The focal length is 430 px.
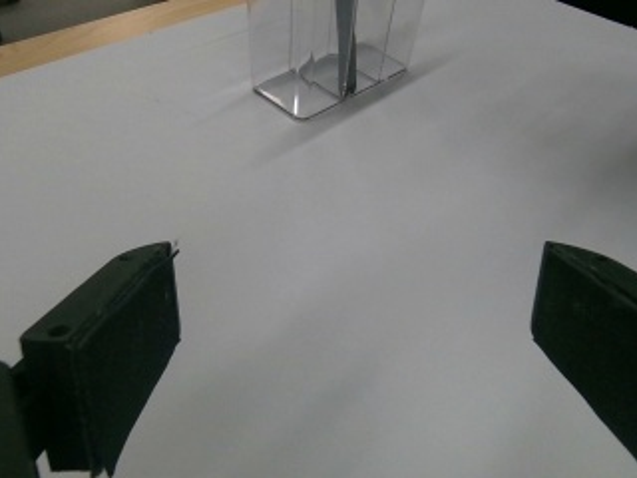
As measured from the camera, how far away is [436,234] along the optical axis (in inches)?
9.66

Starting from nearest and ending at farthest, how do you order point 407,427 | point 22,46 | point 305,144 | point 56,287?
point 407,427 < point 56,287 < point 305,144 < point 22,46

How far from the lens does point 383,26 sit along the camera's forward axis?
0.992 ft

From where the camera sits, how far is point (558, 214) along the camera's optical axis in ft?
0.86

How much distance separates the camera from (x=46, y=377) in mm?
61

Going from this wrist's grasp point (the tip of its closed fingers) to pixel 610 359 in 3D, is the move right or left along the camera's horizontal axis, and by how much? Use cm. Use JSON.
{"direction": "right", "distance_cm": 4.3}

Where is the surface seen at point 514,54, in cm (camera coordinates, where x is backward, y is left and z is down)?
(-39.6, -18.0, -16.9)

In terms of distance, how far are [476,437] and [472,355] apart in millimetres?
36

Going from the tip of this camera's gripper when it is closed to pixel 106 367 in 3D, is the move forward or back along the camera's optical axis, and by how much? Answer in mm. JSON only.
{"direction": "back", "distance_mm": 45}

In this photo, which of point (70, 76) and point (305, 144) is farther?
point (70, 76)

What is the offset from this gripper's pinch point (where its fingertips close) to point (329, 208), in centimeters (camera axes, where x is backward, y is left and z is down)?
(-14.0, 0.2, -2.4)

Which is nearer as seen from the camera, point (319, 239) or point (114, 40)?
point (319, 239)

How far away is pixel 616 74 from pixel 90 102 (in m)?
0.44

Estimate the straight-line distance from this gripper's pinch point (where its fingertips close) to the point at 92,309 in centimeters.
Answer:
6.3

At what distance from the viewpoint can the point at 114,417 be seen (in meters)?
0.07

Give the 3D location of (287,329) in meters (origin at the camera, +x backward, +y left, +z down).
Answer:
(-0.200, 0.014, 0.042)

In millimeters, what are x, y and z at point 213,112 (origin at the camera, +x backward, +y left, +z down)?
(-305, 75, -90)

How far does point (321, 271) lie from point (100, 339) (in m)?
0.16

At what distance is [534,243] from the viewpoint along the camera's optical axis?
0.25 meters

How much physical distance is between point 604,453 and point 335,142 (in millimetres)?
218

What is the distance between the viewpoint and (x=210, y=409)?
0.17 meters

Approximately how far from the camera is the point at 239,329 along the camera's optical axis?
0.649 ft

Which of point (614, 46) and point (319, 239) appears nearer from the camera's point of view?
point (319, 239)

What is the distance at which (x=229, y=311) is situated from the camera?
20.4 cm

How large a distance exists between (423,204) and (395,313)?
8.1 cm

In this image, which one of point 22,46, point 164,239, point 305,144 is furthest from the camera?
point 22,46

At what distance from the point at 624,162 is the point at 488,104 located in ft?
0.33
